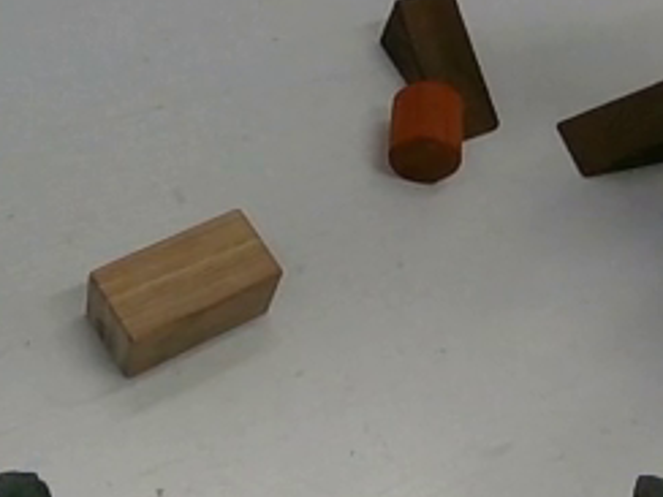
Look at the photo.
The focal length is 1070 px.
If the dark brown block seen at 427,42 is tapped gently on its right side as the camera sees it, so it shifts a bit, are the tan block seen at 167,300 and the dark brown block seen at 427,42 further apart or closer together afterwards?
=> closer together
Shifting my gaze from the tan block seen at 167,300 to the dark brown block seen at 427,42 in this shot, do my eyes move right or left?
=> right
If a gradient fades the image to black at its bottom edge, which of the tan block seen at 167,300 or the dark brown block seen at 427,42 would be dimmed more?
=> the tan block
